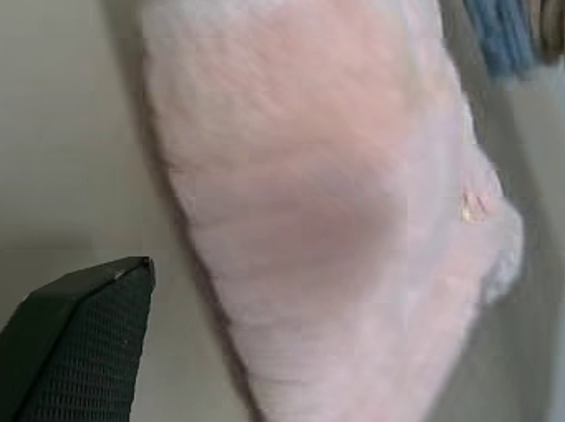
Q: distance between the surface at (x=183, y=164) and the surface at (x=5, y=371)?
65 mm
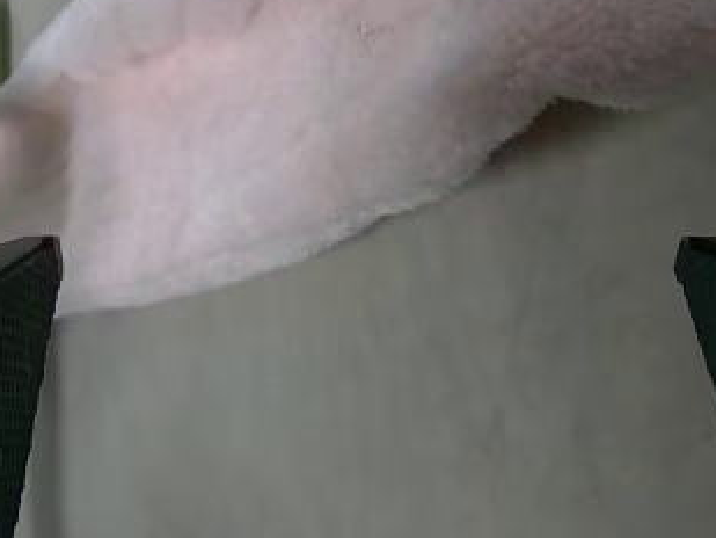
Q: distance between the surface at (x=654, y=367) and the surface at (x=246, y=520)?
129 mm
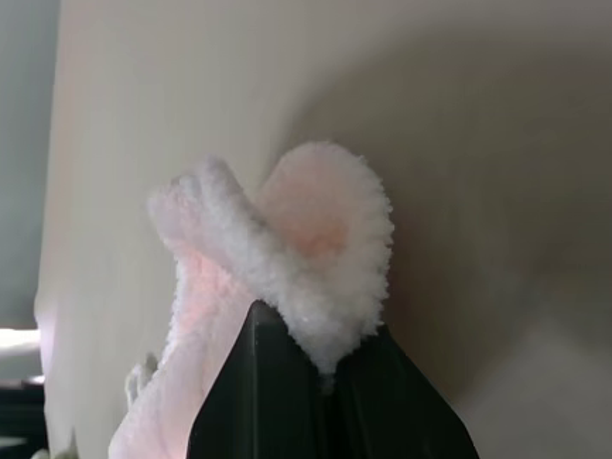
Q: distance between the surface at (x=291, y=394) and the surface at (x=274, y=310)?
14 mm
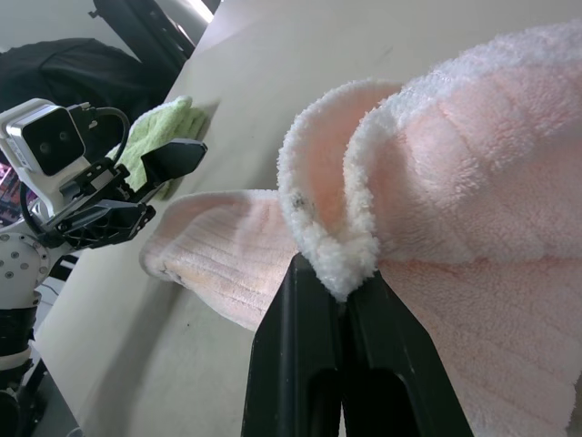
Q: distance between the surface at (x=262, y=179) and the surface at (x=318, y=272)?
253 mm
